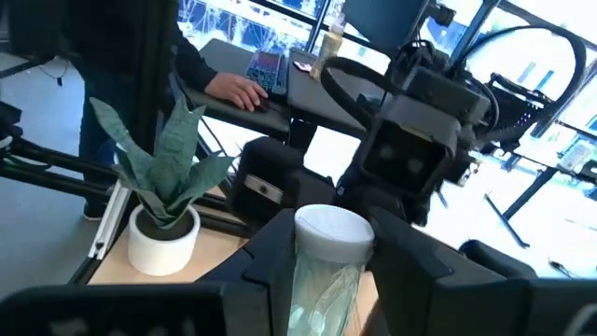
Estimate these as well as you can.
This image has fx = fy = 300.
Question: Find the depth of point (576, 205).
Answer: 383.0 cm

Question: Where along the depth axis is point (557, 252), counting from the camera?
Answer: 271.5 cm

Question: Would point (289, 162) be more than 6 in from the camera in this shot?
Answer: yes

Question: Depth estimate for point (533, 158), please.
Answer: 226.7 cm

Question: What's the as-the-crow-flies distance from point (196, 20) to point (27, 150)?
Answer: 340.6 cm

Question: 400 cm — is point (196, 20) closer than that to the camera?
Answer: yes

